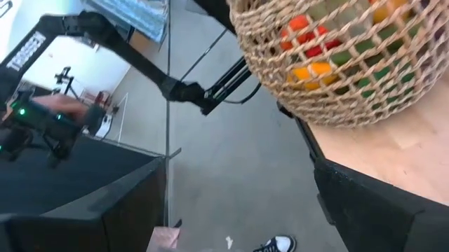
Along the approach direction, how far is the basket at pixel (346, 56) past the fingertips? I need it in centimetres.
Roughly 19.4 centimetres.

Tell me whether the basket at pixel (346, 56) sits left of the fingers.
Nope

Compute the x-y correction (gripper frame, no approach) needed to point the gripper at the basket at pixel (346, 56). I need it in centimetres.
14.1 centimetres right, then 4.1 centimetres up.

